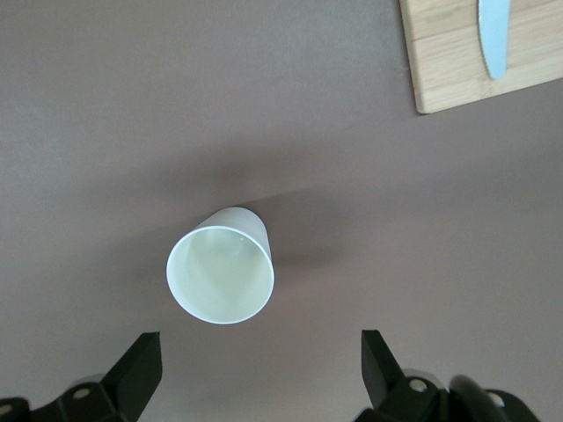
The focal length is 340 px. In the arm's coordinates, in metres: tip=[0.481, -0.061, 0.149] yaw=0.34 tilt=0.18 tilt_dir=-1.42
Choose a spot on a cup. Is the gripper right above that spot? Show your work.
Cup: pixel (220, 268)
Where the gripper would land: (275, 229)
Gap right in the image: about -0.047 m
Gap up in the image: about -0.028 m
Image right, in the arm's axes = (cos(yaw), sin(yaw)) = (cos(0.34), sin(0.34)) = (0.943, 0.333)
Image up, in the arm's axes = (-sin(yaw), cos(yaw)) = (-0.333, 0.943)
Move = gap right * image right + gap up * image up = -0.047 * (0.943, 0.333) + (-0.028) * (-0.333, 0.943) = (-0.035, -0.042) m
Goal = tip + move = (0.481, -0.061) + (-0.035, -0.042) = (0.446, -0.103) m
Distance to move = sqrt((-0.035)^2 + (-0.042)^2) = 0.055 m
Lined up (within 0.02 m)? 0.055 >= 0.02, so no
